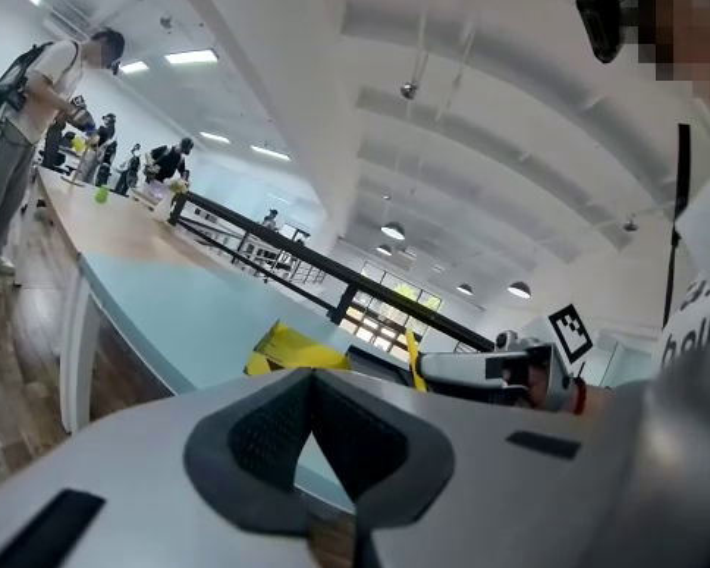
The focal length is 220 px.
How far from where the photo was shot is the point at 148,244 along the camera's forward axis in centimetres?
58.3

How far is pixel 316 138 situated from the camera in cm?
279.0

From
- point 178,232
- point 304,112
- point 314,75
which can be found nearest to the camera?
point 178,232

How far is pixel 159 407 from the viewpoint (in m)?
0.053

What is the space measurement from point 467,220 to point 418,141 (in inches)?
86.29

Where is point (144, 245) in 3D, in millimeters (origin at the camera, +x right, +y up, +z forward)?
(-716, 121, 544)

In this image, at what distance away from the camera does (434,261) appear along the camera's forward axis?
20.429 ft

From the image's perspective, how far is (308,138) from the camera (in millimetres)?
2634

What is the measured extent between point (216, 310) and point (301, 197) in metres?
5.253

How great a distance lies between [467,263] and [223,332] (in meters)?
6.574

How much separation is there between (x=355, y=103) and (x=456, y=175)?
87.60 inches

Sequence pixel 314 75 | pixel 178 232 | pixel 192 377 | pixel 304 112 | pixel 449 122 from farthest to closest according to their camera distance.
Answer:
pixel 449 122 → pixel 304 112 → pixel 314 75 → pixel 178 232 → pixel 192 377

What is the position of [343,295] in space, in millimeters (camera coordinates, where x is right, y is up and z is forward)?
(-56, -62, 1165)

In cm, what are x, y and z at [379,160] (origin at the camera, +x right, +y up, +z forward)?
(58.1, 256.0, 429.0)

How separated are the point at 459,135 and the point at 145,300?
13.550 feet

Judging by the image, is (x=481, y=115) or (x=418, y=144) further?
(x=418, y=144)

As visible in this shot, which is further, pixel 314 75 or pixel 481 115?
pixel 481 115

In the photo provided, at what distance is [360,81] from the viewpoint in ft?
8.451

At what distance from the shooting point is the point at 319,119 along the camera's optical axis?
2.542 meters

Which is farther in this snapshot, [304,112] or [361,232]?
[361,232]

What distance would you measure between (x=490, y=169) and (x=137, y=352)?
4586 millimetres

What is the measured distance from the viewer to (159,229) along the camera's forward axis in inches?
32.43

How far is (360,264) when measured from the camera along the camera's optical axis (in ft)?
19.993
